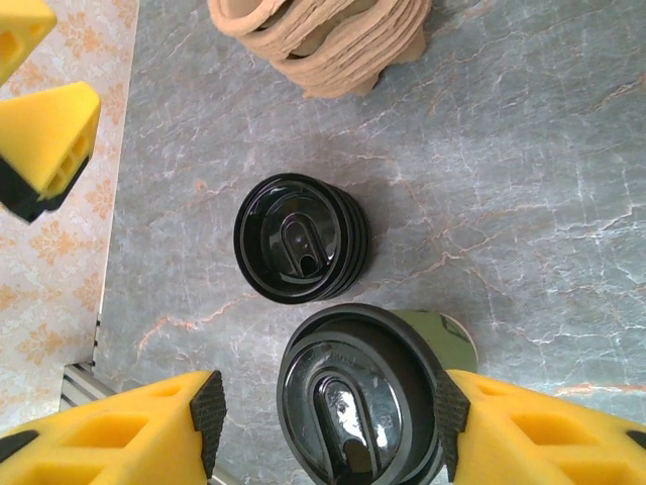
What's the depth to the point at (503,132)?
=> Roughly 25 cm from the viewpoint.
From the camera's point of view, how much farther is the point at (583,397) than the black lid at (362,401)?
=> by 6 cm
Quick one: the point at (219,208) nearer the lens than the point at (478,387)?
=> Nope
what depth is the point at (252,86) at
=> It's 38 cm away.
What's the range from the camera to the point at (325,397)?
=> 18 cm or so.
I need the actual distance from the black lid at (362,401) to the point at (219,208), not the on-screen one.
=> Estimated: 28 cm.
